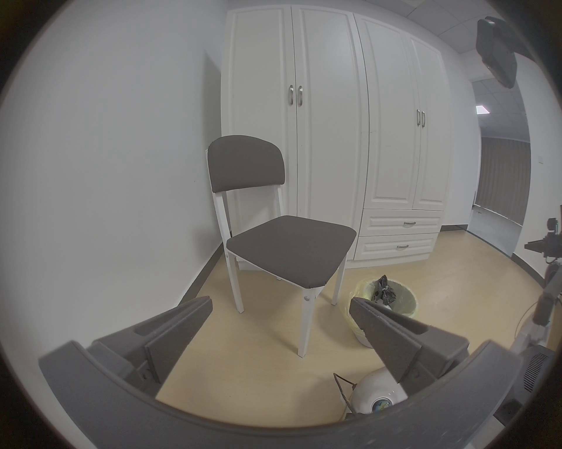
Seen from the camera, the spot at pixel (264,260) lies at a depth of 0.41m.
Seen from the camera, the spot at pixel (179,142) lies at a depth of 0.65m.
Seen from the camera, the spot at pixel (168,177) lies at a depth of 0.60m.
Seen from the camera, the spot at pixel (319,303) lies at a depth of 0.75m.
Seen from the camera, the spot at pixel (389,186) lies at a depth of 0.78m.
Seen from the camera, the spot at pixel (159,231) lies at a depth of 0.56m.
